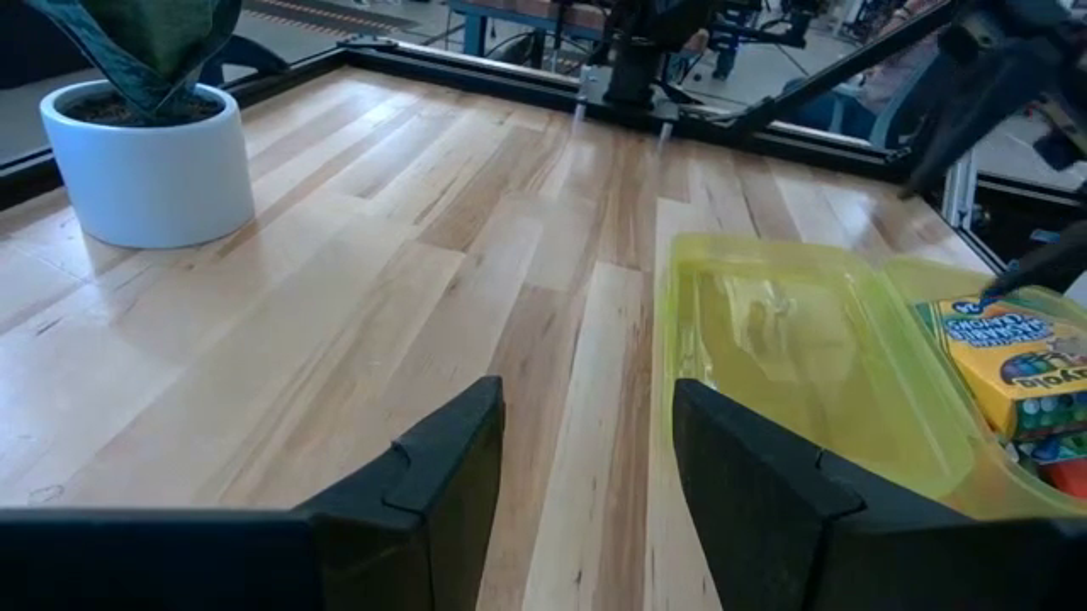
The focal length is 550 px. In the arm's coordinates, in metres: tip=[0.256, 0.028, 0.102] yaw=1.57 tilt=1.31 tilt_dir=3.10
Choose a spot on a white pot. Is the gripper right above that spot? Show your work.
White pot: pixel (146, 153)
Spot straight below the gripper: below the picture
Gap right in the picture ≈ -0.222 m
Gap up in the picture ≈ 0.213 m
Picture right, in the arm's axes = (cos(yaw), sin(yaw)) = (cos(1.57), sin(1.57)) = (0.001, 1.000)
Picture up, in the arm's axes = (-sin(yaw), cos(yaw)) = (-1.000, 0.001)
Move = gap right × picture right + gap up × picture up = -0.222 × (0.001, 1.000) + 0.213 × (-1.000, 0.001) = (-0.213, -0.222) m
Target = tip + move = (0.256, 0.028) + (-0.213, -0.222) = (0.043, -0.194) m
Distance to move = √((-0.213)² + (-0.222)²) = 0.308 m
Lined up (within 0.02 m)? 0.308 ≥ 0.02, so no
